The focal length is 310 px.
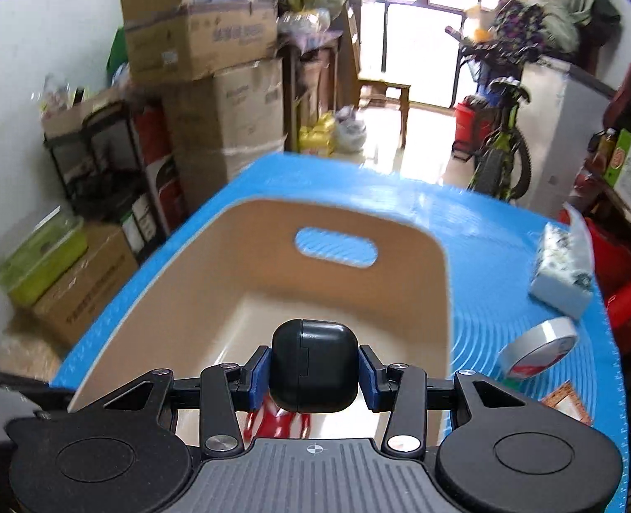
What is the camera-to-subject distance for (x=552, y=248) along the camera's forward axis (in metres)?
0.341

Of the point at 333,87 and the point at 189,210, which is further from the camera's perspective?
the point at 333,87

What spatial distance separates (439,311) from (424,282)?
0.055m

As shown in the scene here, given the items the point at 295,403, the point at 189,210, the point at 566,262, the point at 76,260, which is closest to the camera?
the point at 295,403

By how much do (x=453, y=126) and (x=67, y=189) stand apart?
2.686m

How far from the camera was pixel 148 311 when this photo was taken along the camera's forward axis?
7.85 inches

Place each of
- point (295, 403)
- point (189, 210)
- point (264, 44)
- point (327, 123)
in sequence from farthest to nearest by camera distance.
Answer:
point (327, 123)
point (189, 210)
point (264, 44)
point (295, 403)

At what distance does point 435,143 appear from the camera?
1.982m

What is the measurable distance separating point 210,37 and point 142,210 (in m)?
0.654

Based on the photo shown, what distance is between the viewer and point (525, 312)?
1.070 feet

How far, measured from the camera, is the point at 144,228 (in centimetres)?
103.5

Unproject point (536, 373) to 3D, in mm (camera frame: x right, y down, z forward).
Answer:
(238, 119, 253)

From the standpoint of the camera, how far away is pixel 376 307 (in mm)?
312

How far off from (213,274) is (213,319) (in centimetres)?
4.6

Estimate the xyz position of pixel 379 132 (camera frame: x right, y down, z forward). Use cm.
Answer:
(44.3, -87.2, 202.5)

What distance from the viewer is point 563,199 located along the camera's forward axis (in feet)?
3.568

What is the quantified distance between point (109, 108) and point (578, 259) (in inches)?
45.33

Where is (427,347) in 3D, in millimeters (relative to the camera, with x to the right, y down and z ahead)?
(84, 67, 214)

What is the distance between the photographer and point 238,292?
32.1 centimetres

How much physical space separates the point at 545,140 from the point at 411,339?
139.7cm

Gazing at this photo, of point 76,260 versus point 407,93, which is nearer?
point 76,260

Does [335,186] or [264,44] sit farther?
[264,44]

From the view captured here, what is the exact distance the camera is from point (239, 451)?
0.174ft
